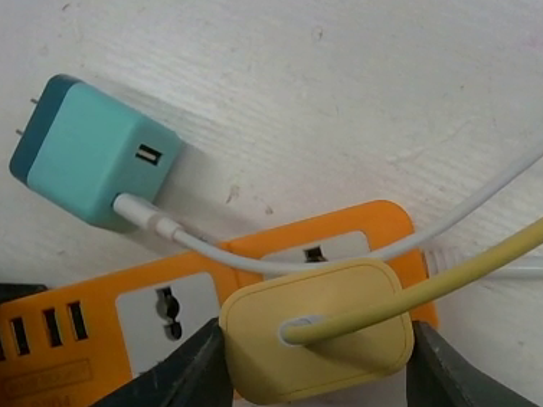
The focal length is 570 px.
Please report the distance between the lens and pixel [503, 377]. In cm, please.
The camera is 17.8 cm from pixel [503, 377].
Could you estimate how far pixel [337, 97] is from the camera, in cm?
It's about 20.5 cm away.
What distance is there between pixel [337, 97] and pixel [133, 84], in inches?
~3.1 in
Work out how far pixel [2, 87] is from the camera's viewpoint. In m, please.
0.240 m or so.
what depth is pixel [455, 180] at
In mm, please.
190 mm, roughly.
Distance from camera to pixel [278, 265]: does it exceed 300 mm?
no
